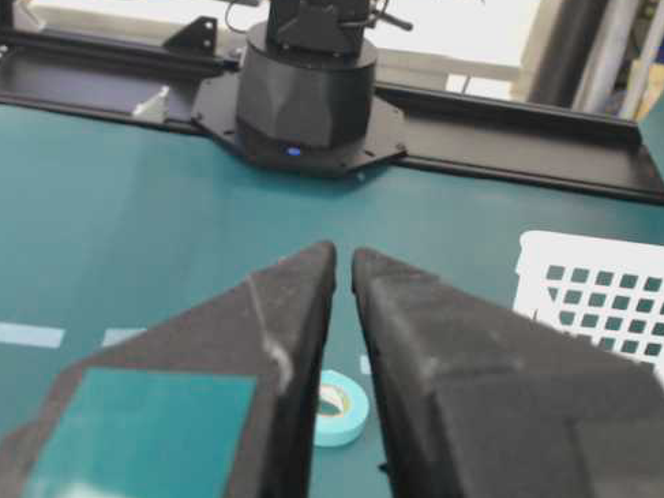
Q: how far away is the spot at pixel 158,10 from the camera in this shot
A: It's about 118.3 centimetres away.
Q: What's the distance from my viewpoint to the basket at 645,303?
A: Depth: 58.6 centimetres.
Q: How far is the spot at pixel 580,460 from where the picture was taken?
A: It's 7.8 centimetres away.
Q: How far is it from the tape at 341,408 over to the basket at 645,303?
A: Around 21.4 centimetres.
Q: Is the camera closer to the spot at pixel 108,221 than to the spot at pixel 366,364?
A: no
Q: Which is the more faraway one, the tape at 341,408 or the spot at pixel 588,452?
A: The tape at 341,408, by depth.
Q: From where this photo was taken, how far away is the spot at pixel 85,343?
A: Roughly 56.4 centimetres.
Q: Looking at this photo, what's the depth of the spot at pixel 149,134?
A: Approximately 81.7 centimetres.
